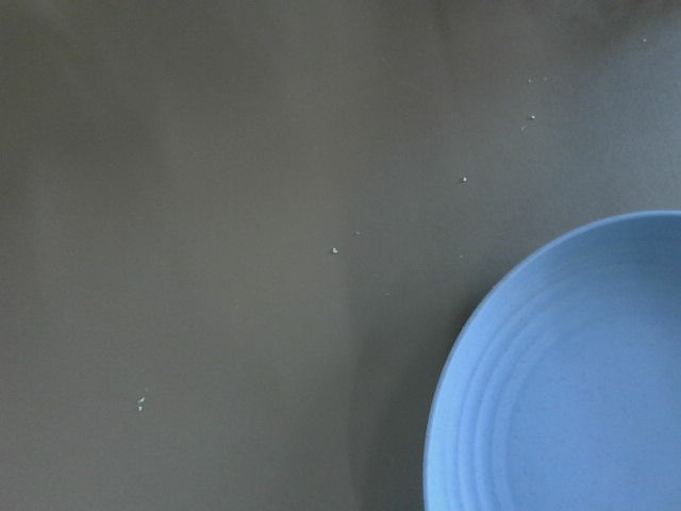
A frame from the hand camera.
what depth is pixel 195,375 at
Roughly is fine. Reply in plain English.
Answer:
23cm or so.
distance from camera to pixel 193,366? Roughly is fine. Reply in plain English.
Answer:
It's 23cm away.
How far would I have to move to get from pixel 252,344 to pixel 179,142 in a straight line? Roughly is fine. Reply in plain English.
Answer:
It comes to 10cm.
